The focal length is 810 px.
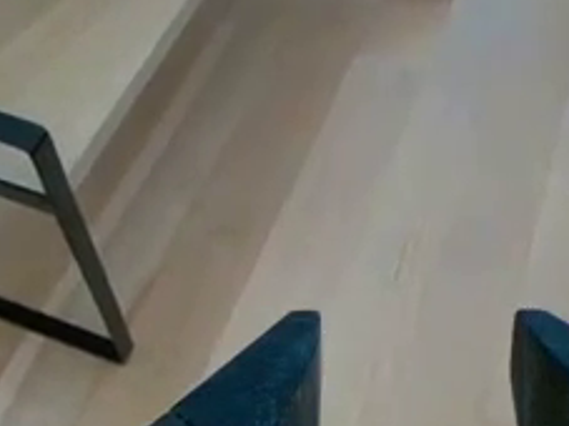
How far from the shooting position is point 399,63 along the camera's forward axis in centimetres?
52.7

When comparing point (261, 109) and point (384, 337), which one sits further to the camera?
point (261, 109)

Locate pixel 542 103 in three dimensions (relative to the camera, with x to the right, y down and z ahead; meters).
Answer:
(0.165, -0.070, 0.508)

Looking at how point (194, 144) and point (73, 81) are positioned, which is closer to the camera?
point (73, 81)

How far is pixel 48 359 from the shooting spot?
1.375 ft

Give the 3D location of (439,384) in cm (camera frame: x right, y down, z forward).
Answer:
(7.9, 8.7, 41.0)

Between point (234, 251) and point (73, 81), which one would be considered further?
point (234, 251)

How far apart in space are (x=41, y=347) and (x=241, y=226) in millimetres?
123

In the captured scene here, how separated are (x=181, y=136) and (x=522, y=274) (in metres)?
0.216

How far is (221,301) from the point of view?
43.6cm

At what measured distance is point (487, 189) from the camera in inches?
18.65

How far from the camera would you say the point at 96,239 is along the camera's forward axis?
18.00 inches

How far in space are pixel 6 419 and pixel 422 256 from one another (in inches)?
9.02

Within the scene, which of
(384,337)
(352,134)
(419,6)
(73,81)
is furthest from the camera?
(419,6)

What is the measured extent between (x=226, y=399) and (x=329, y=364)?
34.5cm

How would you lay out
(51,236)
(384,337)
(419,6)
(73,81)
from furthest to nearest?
(419,6)
(51,236)
(384,337)
(73,81)

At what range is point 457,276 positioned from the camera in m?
0.443

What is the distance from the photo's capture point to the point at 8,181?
0.297 meters

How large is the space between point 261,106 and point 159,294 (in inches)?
5.50

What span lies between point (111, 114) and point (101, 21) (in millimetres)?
50

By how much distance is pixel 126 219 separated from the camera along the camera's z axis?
0.464m

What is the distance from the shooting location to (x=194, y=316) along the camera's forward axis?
1.415ft

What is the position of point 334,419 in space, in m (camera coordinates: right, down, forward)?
(0.025, 0.102, 0.401)
